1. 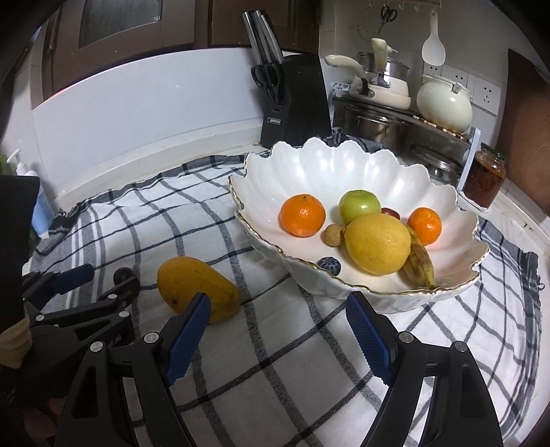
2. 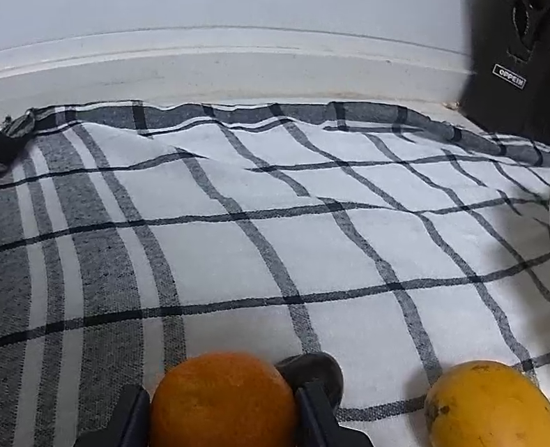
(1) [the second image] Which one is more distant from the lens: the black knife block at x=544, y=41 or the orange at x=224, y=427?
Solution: black knife block
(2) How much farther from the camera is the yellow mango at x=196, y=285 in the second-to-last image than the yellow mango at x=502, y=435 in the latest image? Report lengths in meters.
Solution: 0.036
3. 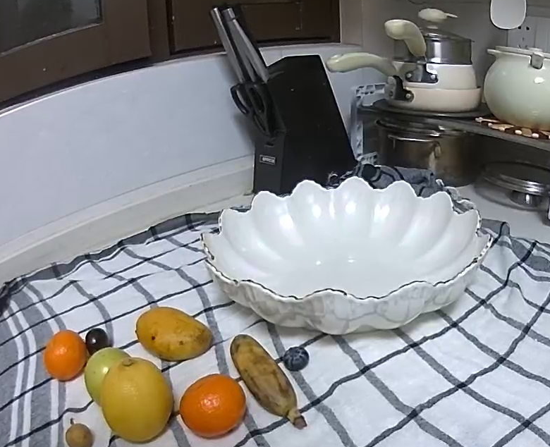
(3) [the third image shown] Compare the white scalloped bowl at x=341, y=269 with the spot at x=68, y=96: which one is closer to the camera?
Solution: white scalloped bowl at x=341, y=269
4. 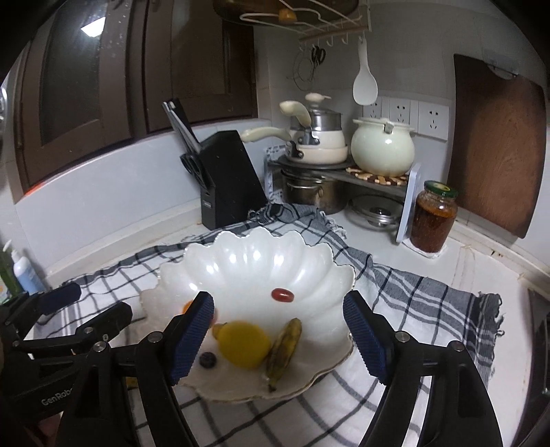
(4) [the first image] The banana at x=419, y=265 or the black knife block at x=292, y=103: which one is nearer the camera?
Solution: banana
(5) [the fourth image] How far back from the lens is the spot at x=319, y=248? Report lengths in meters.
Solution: 0.326
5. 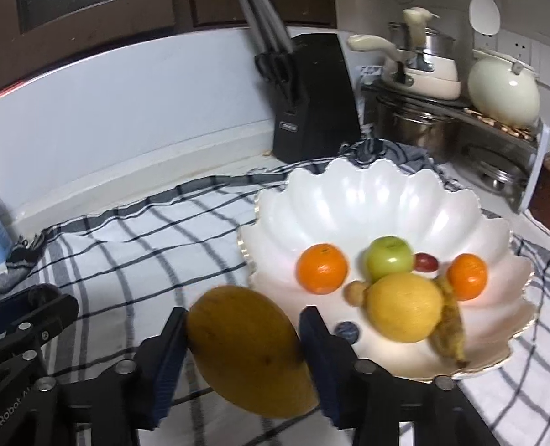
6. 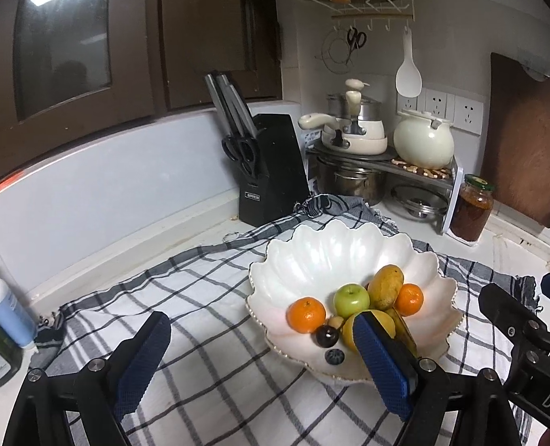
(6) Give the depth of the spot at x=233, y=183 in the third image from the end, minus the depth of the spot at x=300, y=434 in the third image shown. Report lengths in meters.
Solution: 0.192
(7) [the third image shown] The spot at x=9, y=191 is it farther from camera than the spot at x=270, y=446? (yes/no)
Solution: Yes.
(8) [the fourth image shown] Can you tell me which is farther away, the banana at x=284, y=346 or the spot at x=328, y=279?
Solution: spot at x=328, y=279
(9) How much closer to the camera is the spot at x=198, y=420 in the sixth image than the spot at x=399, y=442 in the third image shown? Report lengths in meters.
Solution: 0.059
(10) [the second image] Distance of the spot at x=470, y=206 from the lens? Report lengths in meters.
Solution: 0.288
